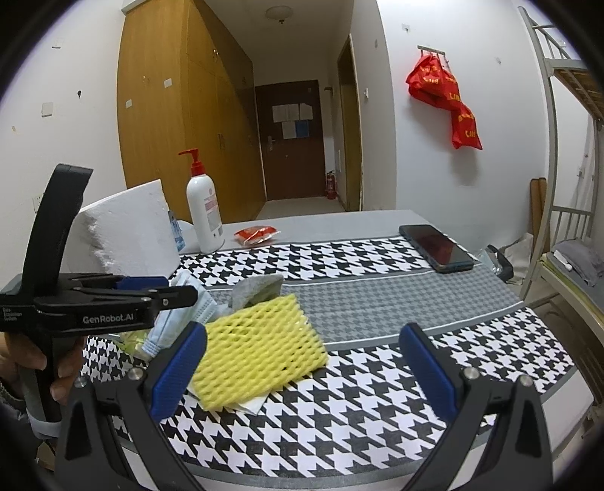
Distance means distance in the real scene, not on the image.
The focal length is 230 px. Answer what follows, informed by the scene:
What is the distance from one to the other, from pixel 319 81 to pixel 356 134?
1572 mm

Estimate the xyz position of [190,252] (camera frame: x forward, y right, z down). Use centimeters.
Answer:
(43.7, -23.0, -1.0)

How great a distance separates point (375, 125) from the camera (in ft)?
4.59

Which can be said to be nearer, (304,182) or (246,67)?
(246,67)

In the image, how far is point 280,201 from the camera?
3.84 m

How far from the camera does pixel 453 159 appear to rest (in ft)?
3.69

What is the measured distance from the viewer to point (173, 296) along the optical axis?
160 mm

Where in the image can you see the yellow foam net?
[256,347]

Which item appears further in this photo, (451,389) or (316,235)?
(316,235)

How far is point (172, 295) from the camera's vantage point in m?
0.16

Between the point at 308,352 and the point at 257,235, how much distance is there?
280mm

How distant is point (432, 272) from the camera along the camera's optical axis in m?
0.29

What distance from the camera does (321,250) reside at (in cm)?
38.8

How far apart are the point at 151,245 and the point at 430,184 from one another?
143.1cm

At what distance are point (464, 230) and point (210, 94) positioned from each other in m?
2.26

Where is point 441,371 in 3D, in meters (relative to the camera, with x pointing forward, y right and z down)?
(0.068, 0.052, 0.043)

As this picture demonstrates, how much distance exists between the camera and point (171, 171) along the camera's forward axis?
4.244 ft

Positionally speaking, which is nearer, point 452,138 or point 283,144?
point 452,138
